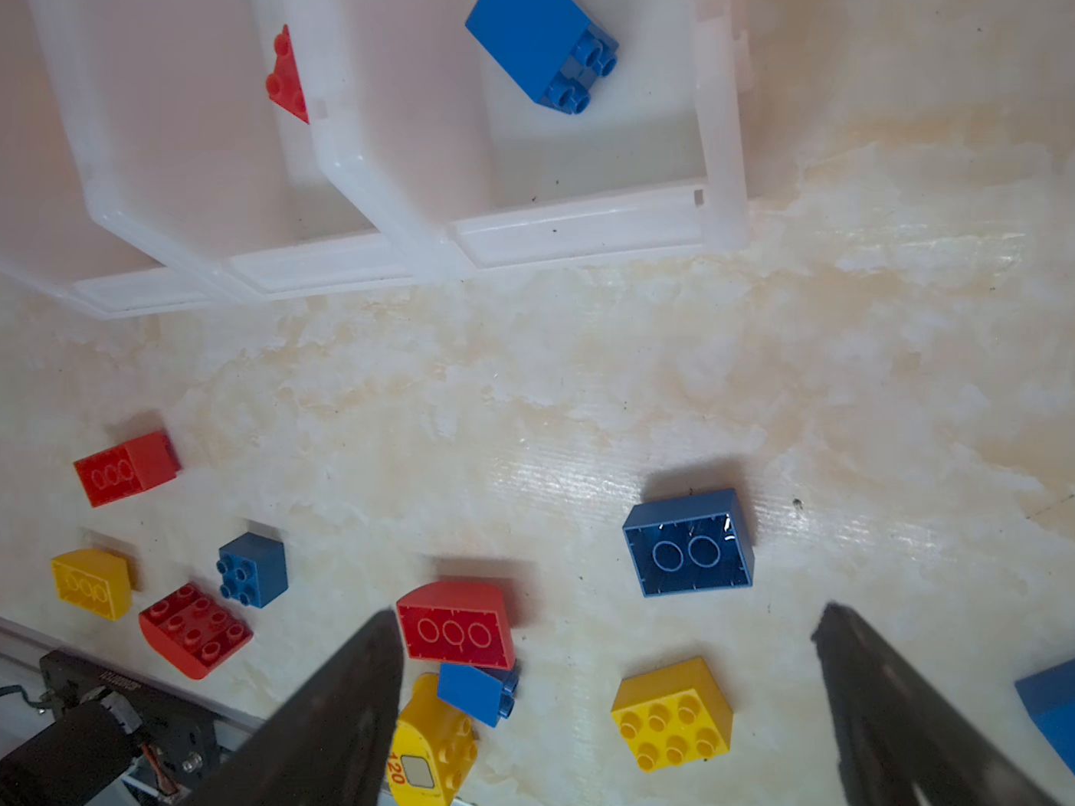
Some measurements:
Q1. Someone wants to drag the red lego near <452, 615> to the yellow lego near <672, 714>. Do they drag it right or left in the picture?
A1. right

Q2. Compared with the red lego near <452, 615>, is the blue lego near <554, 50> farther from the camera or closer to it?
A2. closer

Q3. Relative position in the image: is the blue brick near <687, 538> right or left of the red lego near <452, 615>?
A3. right

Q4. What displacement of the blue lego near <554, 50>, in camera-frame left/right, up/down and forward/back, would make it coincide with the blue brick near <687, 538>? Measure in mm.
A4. 52 right / 171 down / 39 forward

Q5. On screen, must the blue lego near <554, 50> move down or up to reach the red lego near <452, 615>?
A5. down

